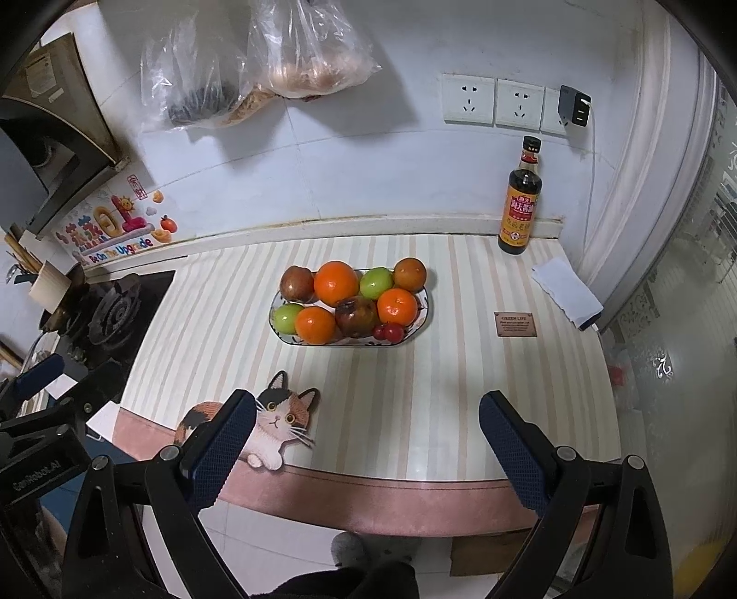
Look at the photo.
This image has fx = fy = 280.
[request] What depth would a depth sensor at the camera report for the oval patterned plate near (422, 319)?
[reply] 0.437 m
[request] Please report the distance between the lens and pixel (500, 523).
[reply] 0.269 m
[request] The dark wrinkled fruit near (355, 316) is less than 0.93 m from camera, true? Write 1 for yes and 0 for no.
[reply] 1
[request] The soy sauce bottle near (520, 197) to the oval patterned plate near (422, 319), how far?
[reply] 0.279 m
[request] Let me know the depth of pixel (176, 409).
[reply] 0.426 m
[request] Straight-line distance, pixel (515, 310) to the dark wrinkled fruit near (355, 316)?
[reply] 0.279 m
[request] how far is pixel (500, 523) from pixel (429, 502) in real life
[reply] 0.106 m
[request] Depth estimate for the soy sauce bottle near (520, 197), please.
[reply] 0.415 m
